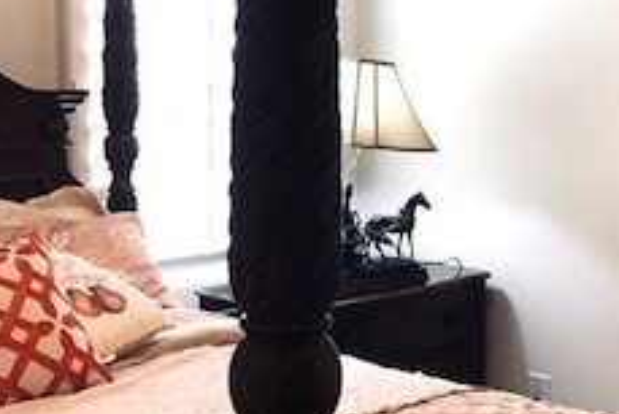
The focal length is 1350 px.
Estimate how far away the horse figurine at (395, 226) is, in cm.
398.8
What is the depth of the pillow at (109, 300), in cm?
285.0
